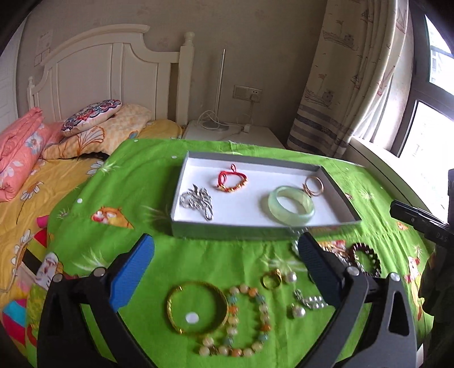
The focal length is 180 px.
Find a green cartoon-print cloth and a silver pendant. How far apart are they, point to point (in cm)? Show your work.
Green cartoon-print cloth: at (134, 187), depth ≈ 26.2 cm
Silver pendant: at (196, 198), depth ≈ 24.2 cm
Offset across the image ≈ 11.0 cm
Depth offset = 26.2 - 24.2 = 2.0 cm
Straight-line distance = √(offset across the image² + depth offset²) = √(11.0² + 2.0²) = 11.2 cm
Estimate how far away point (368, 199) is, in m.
0.336
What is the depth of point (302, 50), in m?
0.770
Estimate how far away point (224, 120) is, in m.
1.054
